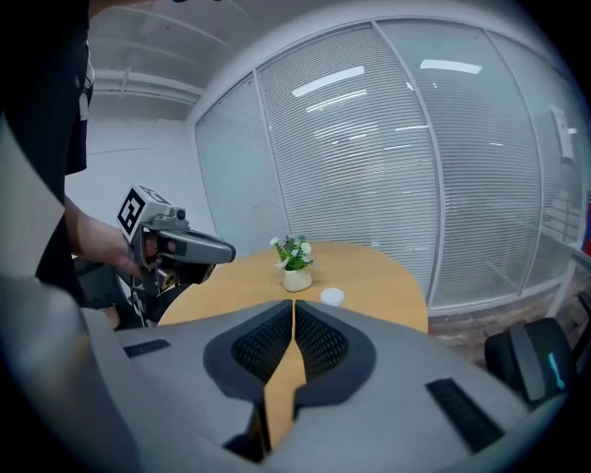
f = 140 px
Input: how far away is the spot at [217, 307] from the camera in this shot
A: 0.436 m
B: 0.218 m
C: 0.054 m
D: 0.109 m
Output: A: 0.436 m
Input: What is the true 3D distance from the spot at [257, 356] to the spot at [217, 307]?
A: 0.748 m
B: 0.504 m
Output: B: 0.504 m
Input: Determine whether the spot at [257, 356] is positioned at a distance of less than 0.025 m from the camera.
A: Yes
B: No
Output: B: No
